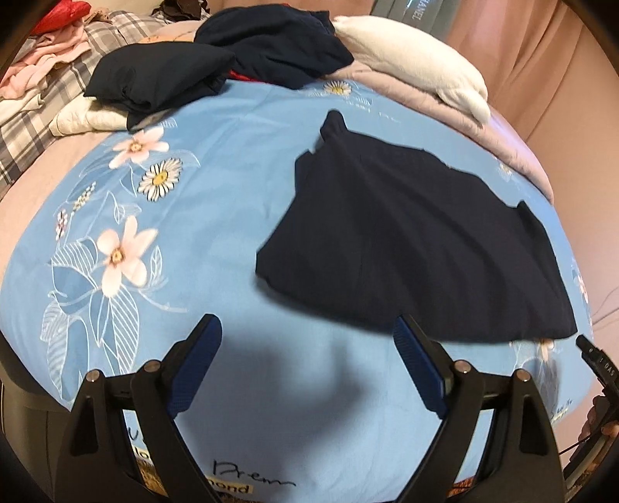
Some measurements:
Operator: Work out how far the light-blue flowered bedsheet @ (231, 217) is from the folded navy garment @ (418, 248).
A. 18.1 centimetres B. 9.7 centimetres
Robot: A
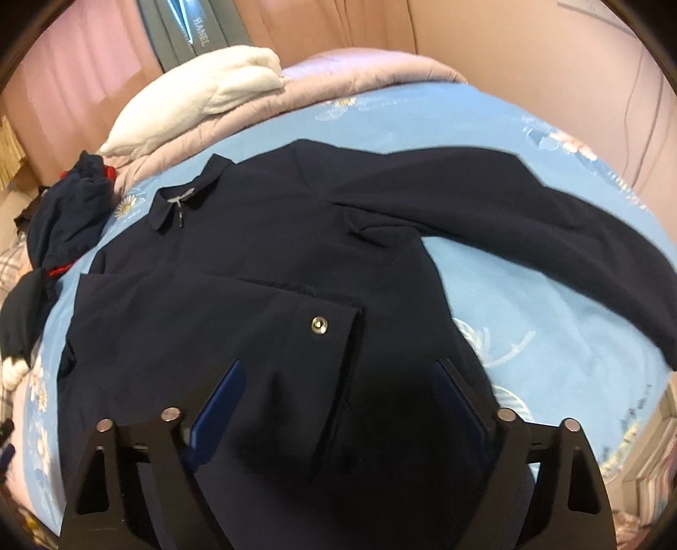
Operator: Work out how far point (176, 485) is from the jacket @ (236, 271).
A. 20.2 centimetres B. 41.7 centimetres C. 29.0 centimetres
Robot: A
